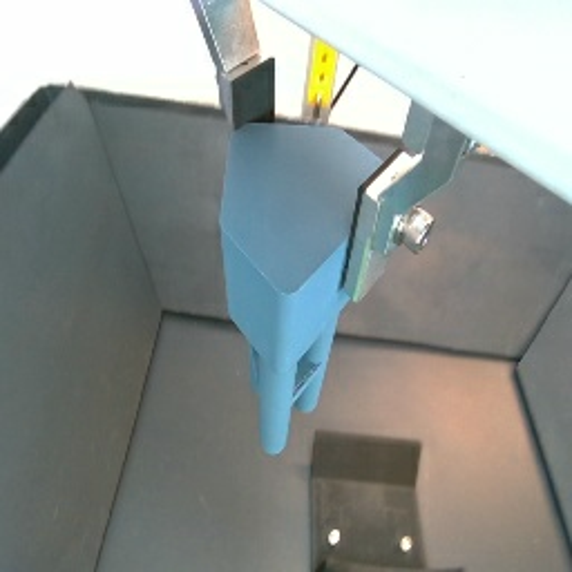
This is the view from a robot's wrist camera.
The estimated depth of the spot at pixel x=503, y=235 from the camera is 469 millimetres.
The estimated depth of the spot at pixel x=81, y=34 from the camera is 523 millimetres.
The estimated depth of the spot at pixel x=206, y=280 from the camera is 470 millimetres.
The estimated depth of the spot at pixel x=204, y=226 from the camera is 463 millimetres.
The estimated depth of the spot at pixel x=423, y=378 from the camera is 470 millimetres.
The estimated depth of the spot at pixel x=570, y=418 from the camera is 411 millimetres.
